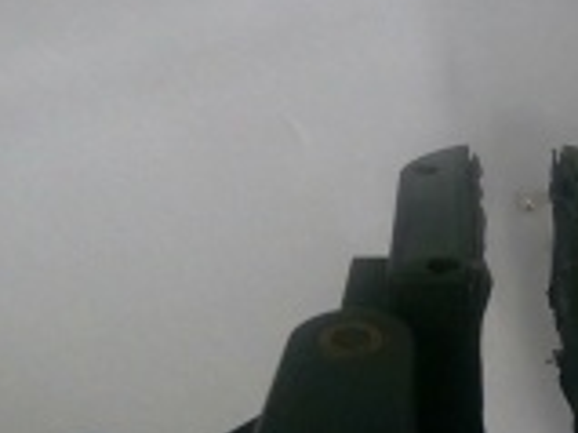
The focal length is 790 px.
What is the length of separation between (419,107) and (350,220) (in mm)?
23

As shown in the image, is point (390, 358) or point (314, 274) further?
point (314, 274)

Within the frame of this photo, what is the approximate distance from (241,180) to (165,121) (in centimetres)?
1.6

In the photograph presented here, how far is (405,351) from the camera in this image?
7.0cm

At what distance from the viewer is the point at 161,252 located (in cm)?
14.4

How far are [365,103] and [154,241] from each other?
0.044m

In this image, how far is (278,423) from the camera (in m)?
0.064

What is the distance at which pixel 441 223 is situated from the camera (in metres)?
0.083

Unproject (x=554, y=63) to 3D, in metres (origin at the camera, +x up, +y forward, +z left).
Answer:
(0.025, 0.124, -0.044)

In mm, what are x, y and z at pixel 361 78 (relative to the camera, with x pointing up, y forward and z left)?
(23, 129, -12)

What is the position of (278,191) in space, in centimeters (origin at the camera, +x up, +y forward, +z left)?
(0.4, 13.7, 0.1)

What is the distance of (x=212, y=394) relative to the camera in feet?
0.496

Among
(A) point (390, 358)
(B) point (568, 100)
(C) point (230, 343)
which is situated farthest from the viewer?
(C) point (230, 343)

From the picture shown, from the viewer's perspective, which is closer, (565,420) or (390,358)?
(390,358)

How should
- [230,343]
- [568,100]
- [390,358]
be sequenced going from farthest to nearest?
[230,343]
[568,100]
[390,358]

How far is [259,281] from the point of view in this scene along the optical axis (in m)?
0.143

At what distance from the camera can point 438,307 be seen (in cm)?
7.5

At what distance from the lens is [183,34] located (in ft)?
0.432

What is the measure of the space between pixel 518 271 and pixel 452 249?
62mm

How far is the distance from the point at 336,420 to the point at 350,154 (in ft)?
0.247

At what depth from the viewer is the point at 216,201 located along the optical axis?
139 mm

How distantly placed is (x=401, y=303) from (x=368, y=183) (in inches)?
2.35
